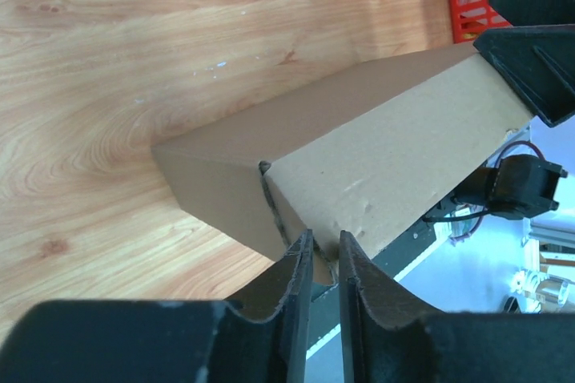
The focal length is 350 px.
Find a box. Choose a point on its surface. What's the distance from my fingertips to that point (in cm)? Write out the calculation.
Where the fingertips would meet: pixel (324, 236), depth ≈ 14.9 cm
Box: pixel (339, 158), depth ≈ 16.7 cm
Ahead = object depth − fingertip depth = 16.7 − 14.9 = 1.8 cm
Right of the fingertips ≈ 0.7 cm
Down from the fingertips ≈ -3.5 cm
Distance = √(ahead² + right² + down²) = √(1.8² + 0.7² + (-3.5)²) = 4.0 cm
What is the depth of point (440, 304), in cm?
60.4
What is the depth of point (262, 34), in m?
0.334
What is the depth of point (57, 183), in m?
0.248
